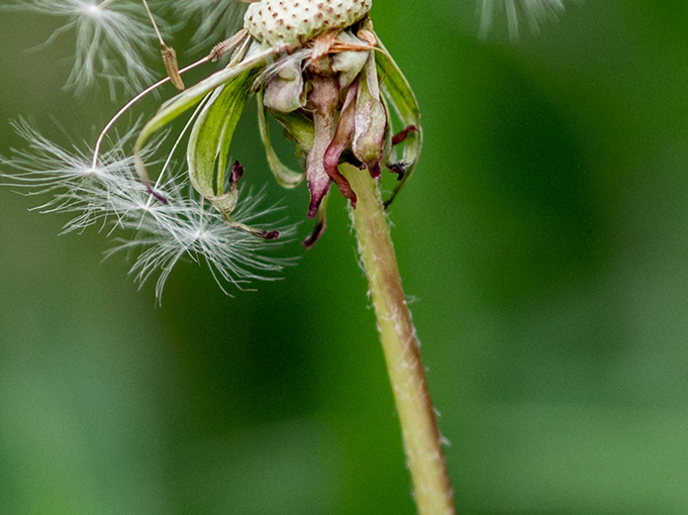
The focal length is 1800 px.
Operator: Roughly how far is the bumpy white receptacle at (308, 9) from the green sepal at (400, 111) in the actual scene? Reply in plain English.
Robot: approx 12 mm
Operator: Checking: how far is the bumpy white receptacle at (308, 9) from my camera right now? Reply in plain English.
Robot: The bumpy white receptacle at (308, 9) sits about 124 mm away.
